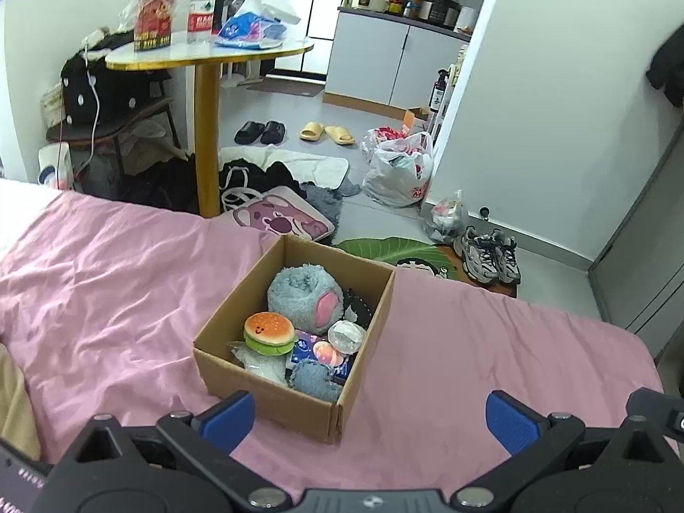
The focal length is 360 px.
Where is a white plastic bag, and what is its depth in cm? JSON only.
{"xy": [399, 169], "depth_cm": 131.8}
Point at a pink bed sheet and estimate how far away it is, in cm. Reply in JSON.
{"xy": [113, 296], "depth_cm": 41.1}
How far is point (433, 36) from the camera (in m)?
1.763
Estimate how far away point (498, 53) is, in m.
0.937
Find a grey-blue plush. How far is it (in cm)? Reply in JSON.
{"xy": [304, 296], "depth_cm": 39.1}
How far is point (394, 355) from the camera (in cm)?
45.2
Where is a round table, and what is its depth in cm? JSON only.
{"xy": [208, 59], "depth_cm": 50.2}
